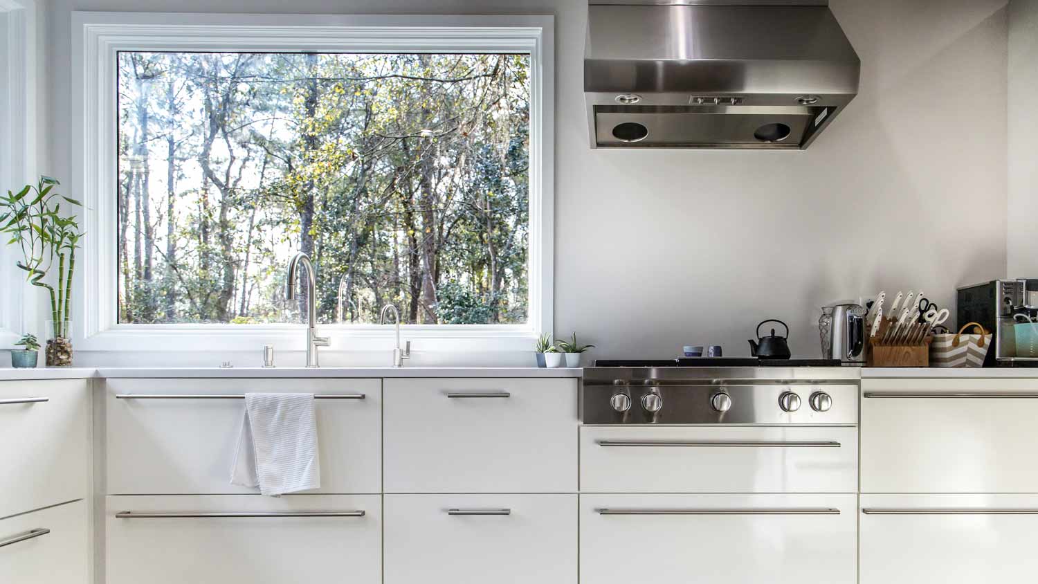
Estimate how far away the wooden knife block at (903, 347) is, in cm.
233.8
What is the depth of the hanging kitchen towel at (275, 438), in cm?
201.6
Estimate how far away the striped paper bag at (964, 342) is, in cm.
234.0
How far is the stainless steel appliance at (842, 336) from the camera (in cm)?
235.5
